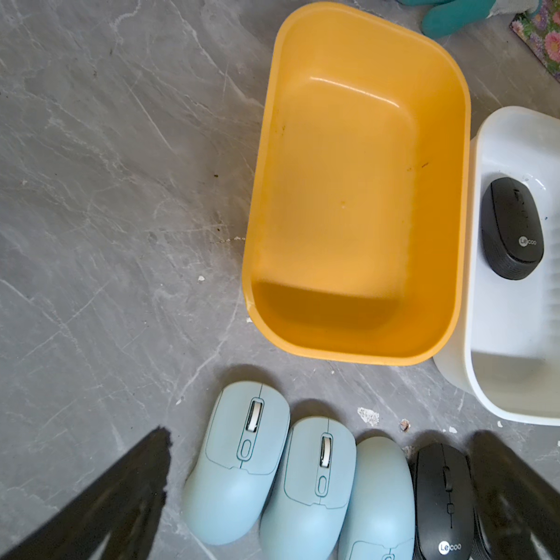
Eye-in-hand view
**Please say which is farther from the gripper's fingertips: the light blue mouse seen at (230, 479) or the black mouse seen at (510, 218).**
The black mouse.

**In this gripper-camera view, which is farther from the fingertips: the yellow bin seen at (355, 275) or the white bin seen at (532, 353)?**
The white bin.

